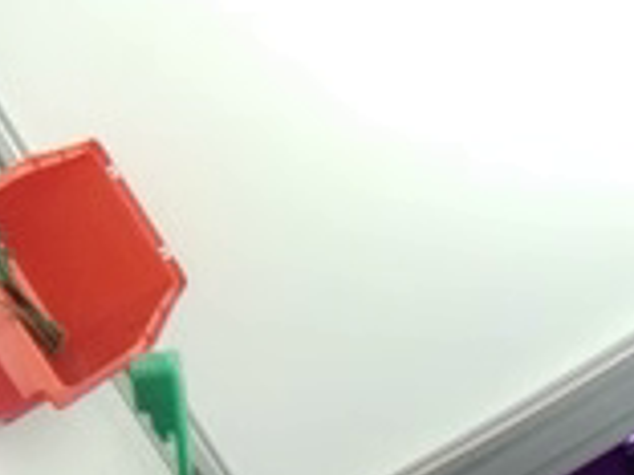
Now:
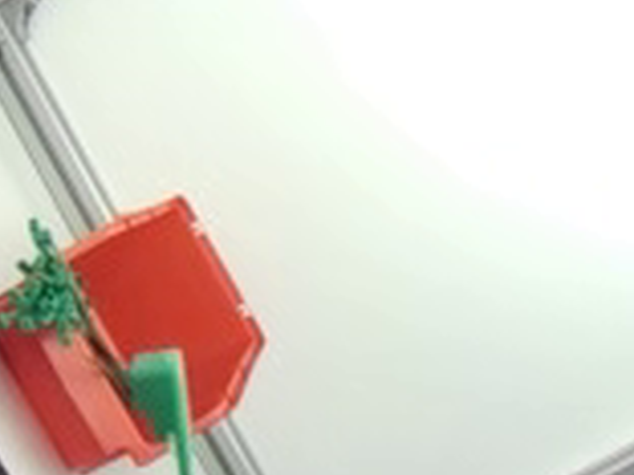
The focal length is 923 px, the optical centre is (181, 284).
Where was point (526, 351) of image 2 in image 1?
[456, 282]
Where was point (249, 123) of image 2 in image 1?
[164, 66]
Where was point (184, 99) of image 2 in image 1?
[98, 45]
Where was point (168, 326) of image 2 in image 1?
[86, 271]
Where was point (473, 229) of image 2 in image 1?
[396, 162]
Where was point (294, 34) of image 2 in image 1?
out of view
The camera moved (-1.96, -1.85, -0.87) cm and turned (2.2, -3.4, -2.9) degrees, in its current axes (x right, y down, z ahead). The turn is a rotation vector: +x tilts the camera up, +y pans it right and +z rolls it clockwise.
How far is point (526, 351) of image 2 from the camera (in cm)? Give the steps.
Match in image 1: (456, 282)
Lens distortion: too large to triangulate
Depth ≈ 83.2 cm
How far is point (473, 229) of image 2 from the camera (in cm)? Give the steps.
Match in image 1: (396, 162)
Lens distortion: too large to triangulate
Depth ≈ 82.9 cm
